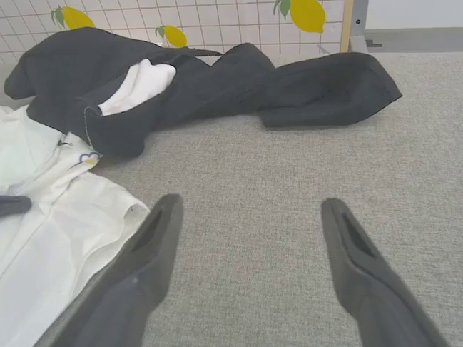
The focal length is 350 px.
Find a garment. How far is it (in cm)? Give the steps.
Location: (325, 91)
Edges: (5, 83), (366, 117)
Size in the image = √((366 − 5)² + (117 − 83)²) = 363 px
Real size ≈ 30.3 cm
Depth = focal length × real size / size in the image = 350 × 30.3 / 363 = 29.2 cm
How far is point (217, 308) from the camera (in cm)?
18.7
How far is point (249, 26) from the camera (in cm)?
80.4
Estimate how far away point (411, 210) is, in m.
0.217
